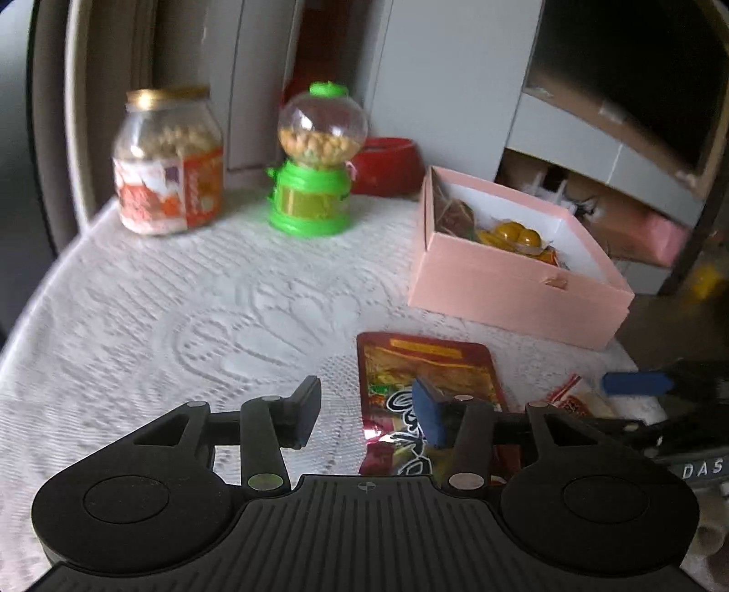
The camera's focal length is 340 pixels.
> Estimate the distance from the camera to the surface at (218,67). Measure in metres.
I'd estimate 0.502 metres.
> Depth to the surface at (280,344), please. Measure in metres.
That's 0.214 metres.
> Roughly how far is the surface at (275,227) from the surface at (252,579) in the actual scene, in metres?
Estimated: 0.328 metres.
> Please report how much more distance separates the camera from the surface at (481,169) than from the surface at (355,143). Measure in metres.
0.661 metres behind.
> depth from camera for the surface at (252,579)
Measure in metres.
The camera is 0.035 metres from the surface at (252,579).
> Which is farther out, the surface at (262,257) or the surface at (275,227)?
It would be the surface at (275,227).
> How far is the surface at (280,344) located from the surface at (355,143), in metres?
Estimated: 0.197 metres.
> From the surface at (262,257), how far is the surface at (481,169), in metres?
Best guess: 0.885 metres.
